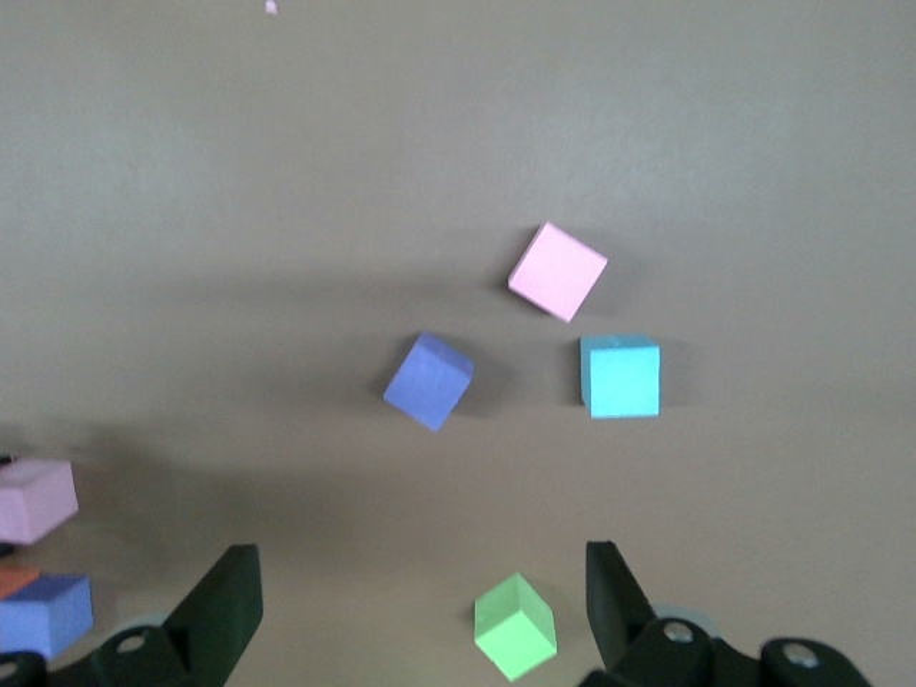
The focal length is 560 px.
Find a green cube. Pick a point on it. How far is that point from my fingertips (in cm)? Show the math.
Where the fingertips would meet: pixel (424, 547), depth: about 16.4 cm
Green cube: pixel (513, 621), depth: about 53.9 cm
Forward = object depth - fingertip depth = 53.9 - 16.4 = 37.5 cm
Right of the fingertips: about 6.1 cm
Down from the fingertips: about 21.1 cm
Straight-line distance = sqrt(forward^2 + right^2 + down^2) = sqrt(37.5^2 + 6.1^2 + 21.1^2) = 43.5 cm
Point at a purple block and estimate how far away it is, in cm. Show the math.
Position in the image: (36, 487)
Edges: (39, 460), (39, 538)
Apparent span = 538 - 460 = 78 px
Physical span: about 8.3 cm
Depth = focal length * physical span / apparent span = 560 * 8.3 / 78 = 59.6 cm
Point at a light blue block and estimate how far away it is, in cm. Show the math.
Position in the image: (431, 382)
Edges: (409, 416), (451, 348)
Apparent span = sqrt((451 - 409)^2 + (416 - 348)^2) = 80 px
Physical span: about 7.4 cm
Depth = focal length * physical span / apparent span = 560 * 7.4 / 80 = 51.8 cm
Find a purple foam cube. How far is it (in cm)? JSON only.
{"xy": [46, 616], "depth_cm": 57.9}
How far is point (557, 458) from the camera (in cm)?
55.8
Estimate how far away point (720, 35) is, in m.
0.462
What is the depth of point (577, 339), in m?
0.529
